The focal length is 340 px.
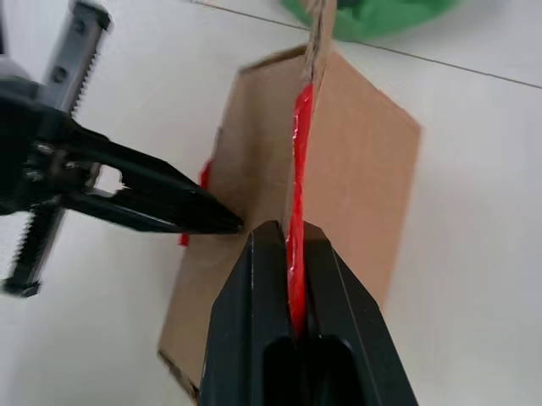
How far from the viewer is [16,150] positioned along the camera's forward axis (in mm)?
115

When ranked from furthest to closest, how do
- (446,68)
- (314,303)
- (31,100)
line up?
1. (446,68)
2. (31,100)
3. (314,303)

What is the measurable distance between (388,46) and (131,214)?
0.246 m

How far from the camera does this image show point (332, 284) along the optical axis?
0.208ft

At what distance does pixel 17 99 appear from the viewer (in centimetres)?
11.7

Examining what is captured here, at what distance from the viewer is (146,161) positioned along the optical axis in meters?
0.141

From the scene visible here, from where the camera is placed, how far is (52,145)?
12.0cm

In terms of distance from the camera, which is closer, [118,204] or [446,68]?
[118,204]

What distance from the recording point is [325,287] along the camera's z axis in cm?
6.3

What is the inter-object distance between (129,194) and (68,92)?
45 mm

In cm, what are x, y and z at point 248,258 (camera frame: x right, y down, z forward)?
(-0.4, 1.2, 6.9)

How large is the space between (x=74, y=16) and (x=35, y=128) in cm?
4.9

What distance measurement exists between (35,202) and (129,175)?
0.116ft

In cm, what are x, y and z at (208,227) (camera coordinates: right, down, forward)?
(-2.6, 1.2, 14.9)

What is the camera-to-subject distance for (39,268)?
0.155m

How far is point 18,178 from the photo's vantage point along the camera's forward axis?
0.381 ft

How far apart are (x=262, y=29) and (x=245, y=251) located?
287 mm

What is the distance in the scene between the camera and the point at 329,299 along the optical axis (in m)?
0.060

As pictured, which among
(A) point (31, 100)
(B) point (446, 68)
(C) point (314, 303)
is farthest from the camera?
(B) point (446, 68)

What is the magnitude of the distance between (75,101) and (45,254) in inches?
3.02

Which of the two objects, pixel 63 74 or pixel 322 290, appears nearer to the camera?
pixel 322 290

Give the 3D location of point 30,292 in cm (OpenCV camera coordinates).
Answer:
(-11.1, 4.3, 15.4)

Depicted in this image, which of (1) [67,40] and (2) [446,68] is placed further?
(2) [446,68]
